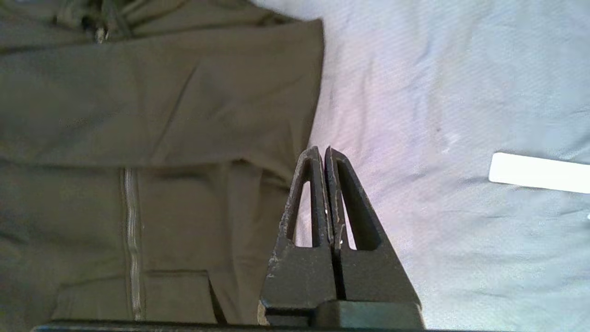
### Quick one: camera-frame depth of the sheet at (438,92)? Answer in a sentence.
The range from the camera to the sheet at (438,92) is 17.2 inches.

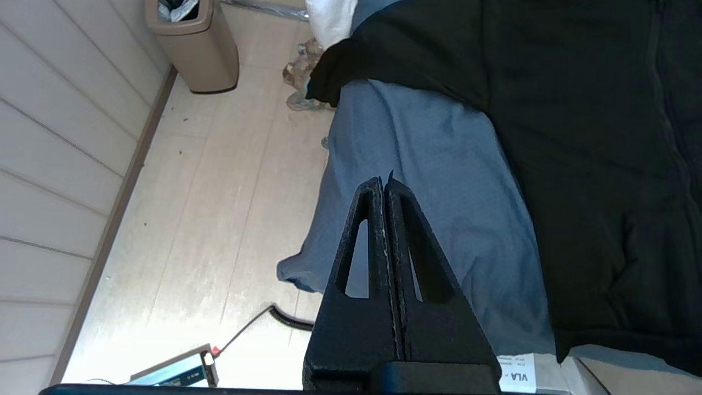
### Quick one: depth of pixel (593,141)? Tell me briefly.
The range from the camera to pixel (593,141) is 20.4 inches.

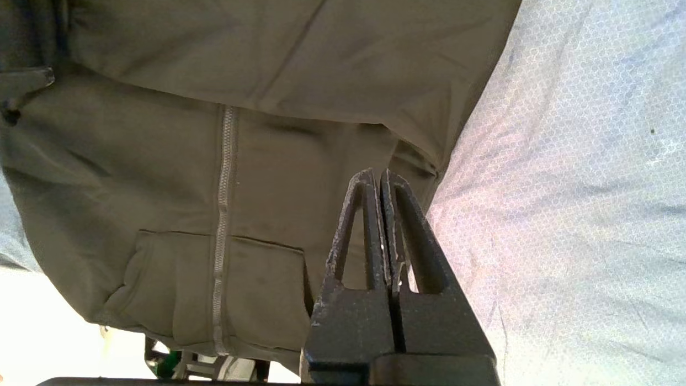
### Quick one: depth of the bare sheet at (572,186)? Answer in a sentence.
The range from the camera to the bare sheet at (572,186) is 15.2 inches.

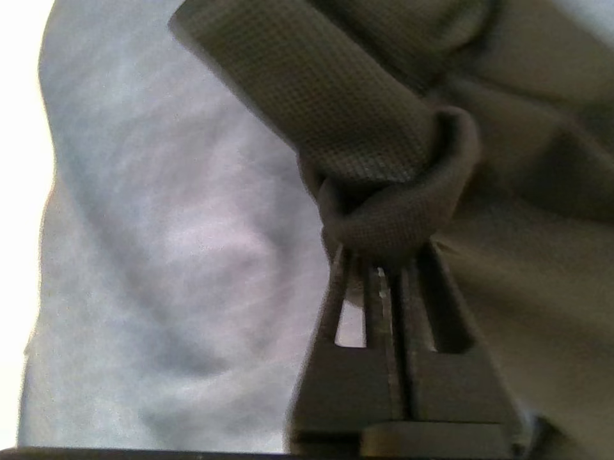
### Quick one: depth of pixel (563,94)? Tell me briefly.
The range from the camera to pixel (563,94) is 5.6 inches.

